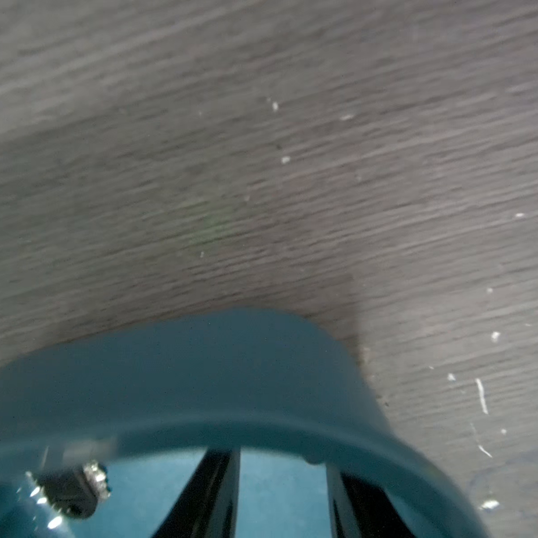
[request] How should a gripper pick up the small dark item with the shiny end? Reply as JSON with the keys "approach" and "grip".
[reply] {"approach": "come down from above, clear of the container wall", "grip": "close gently on the dark body"}
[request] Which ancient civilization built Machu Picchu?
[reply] The Inca built Machu Picchu in the 15th century.
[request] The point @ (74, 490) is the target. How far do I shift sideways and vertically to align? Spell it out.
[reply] nine centimetres to the left, four centimetres down
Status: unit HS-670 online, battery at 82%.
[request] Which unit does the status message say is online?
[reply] HS-670
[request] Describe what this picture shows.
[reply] A blue container holding a small dark item with a shiny end sits on a grey wood-grain surface dotted with white specks, with dark gripper fingers at the bottom edge.
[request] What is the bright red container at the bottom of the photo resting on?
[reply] It's blue, on a grey wood-grain surface.
